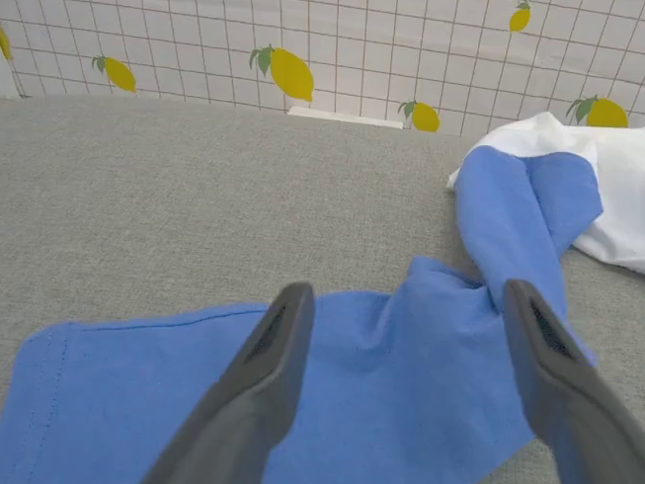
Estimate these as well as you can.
Prompt: Report the depth value at the point at (30, 73).
Response: 1.050 metres

Prompt: Along the viewing direction, how far away is the white lemon-patterned grid panel located at (354, 14)?
Response: 0.835 metres

Prompt: Verify: the point at (568, 31) has smaller depth from the camera than the point at (97, 412). Yes or no?
Response: No

Prompt: From where this photo was taken, how far away is the point at (226, 80)?
Response: 0.966 metres

Prompt: distance camera the point at (317, 158)
Response: 0.361 metres

Prompt: How much more distant from the viewpoint is the point at (133, 296) than the point at (477, 445)?
Response: 0.078 metres

Prompt: Please determine how far apart the white lemon-patterned grid panel located at (354, 14) and the point at (477, 445) are.
Response: 0.812 metres

